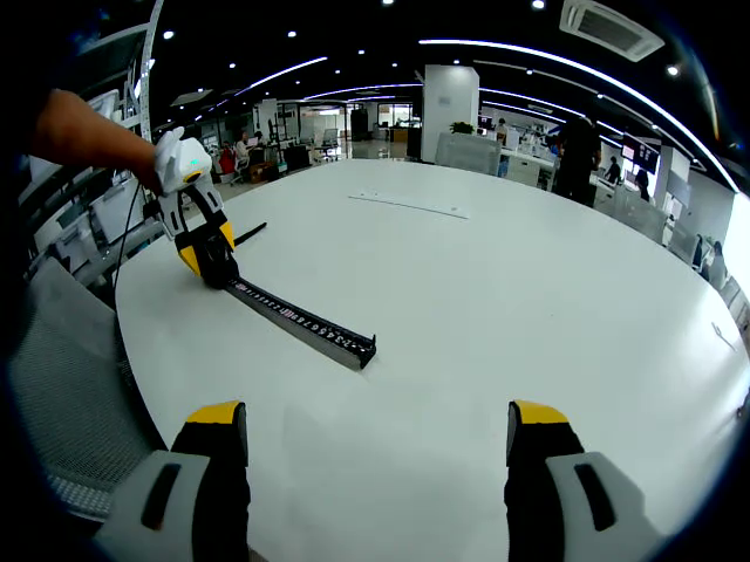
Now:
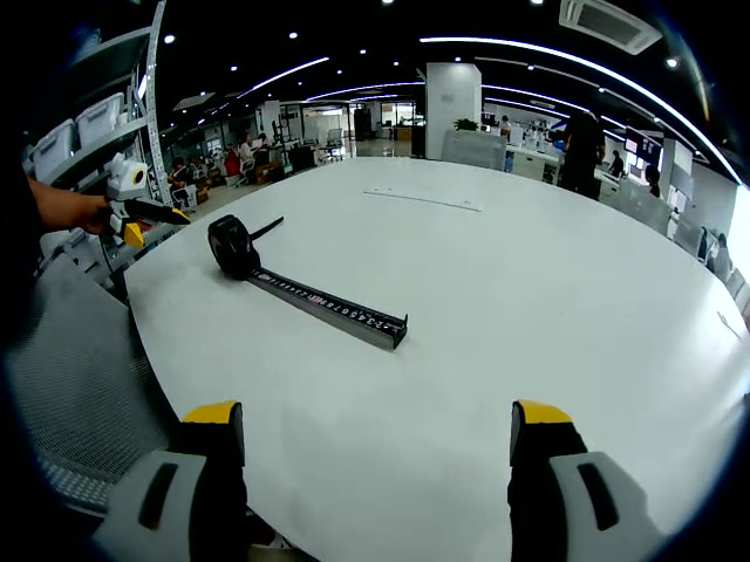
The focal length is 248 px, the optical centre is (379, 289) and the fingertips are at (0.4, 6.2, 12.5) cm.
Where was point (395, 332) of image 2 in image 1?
[362, 352]
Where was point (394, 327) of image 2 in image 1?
[361, 347]
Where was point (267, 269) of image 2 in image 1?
[244, 279]
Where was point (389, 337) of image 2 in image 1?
[356, 357]
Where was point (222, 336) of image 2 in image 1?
[197, 347]
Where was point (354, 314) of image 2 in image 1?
[323, 331]
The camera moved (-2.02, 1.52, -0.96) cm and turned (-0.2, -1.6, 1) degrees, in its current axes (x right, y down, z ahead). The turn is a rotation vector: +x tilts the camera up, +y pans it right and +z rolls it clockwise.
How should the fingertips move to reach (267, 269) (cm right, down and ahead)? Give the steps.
Match in image 1: (244, 279)
Lens distortion: too large to triangulate
Estimated depth ≈ 31.4 cm
Right of the camera ≈ -15.2 cm
Down from the camera ≈ -2.7 cm
From the fingertips = (right, down, depth) − fingertips = (-15.2, -2.7, 31.4) − (0.4, 6.2, 12.5) = (-15.6, -8.9, 18.9) cm
Would the fingertips close on that exact spot? no
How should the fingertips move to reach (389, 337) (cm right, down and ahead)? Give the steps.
Match in image 1: (356, 357)
Lens distortion: small
With the camera's turn undone = (356, 357) rotated by (0.2, 1.6, -1) degrees = (364, 356)
Shift in x = 364 − 389 = -25 px
Pixels from centre = 364 − 379 = -15 px
Depth = (focal length × move right − pixels from centre × move ahead) / shift = (248 × (-2.02) − (-15) × (-0.96)) / (-25) = (-500.96 − 14.4) / (-25) = -515.36 / (-25) = 20.6 cm
Right of the camera = (x − centre x) × depth / focal length = (389 − 379) × 20.6 / 248 = 0.8 cm
Down from the camera = (y − centre y) × depth / focal length = (337 − 289) × 20.6 / 248 = 4.0 cm
From the fingertips = (right, down, depth) − fingertips = (0.8, 4.0, 20.6) − (0.4, 6.2, 12.5) = (0.4, -2.2, 8.1) cm
Would the fingertips close on that exact spot? no
